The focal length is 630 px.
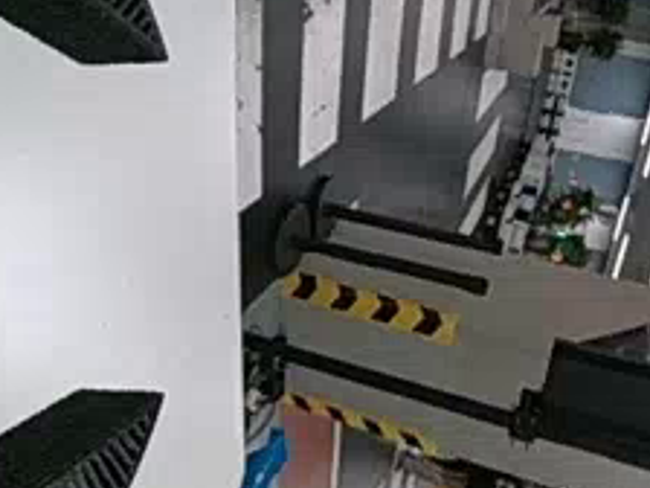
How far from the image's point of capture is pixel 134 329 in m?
0.61

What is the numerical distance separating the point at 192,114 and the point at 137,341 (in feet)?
0.73

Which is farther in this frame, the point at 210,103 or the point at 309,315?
the point at 309,315

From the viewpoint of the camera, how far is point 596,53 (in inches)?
532.70

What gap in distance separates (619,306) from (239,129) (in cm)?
185.9

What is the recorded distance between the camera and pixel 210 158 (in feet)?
2.17

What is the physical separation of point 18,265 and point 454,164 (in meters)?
5.96

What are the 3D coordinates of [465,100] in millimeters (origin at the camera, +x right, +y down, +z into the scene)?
(1353, -1380, 5894)

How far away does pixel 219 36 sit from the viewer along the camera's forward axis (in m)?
0.62

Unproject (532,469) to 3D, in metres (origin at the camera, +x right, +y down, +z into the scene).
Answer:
(0.911, 0.987, 2.698)

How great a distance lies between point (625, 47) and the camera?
13.33 m

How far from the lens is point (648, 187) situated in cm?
1088.2

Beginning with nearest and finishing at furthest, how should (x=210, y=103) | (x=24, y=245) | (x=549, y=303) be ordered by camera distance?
(x=24, y=245) < (x=210, y=103) < (x=549, y=303)

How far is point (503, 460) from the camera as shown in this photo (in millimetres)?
2745

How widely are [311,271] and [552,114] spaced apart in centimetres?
1318.8

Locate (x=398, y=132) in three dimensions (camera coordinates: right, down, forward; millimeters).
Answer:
(488, -729, 4056)

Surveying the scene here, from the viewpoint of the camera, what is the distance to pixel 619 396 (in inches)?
65.38

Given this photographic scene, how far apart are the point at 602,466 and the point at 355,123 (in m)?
1.98

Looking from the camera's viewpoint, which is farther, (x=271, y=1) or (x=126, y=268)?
(x=271, y=1)

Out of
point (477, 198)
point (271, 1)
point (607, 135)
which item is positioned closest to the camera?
point (271, 1)

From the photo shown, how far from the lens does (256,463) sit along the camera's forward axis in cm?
293.5

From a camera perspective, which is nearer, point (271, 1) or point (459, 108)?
point (271, 1)

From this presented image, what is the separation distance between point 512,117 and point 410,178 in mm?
6008
